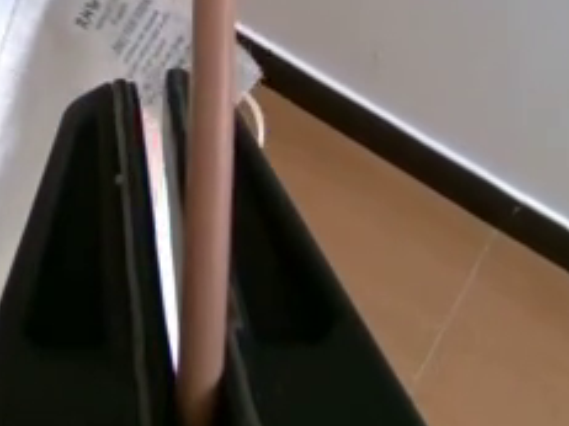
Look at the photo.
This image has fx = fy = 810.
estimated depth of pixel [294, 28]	1.64 meters
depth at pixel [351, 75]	1.64 meters
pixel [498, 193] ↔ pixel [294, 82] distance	0.45 meters
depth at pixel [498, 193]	1.60 meters
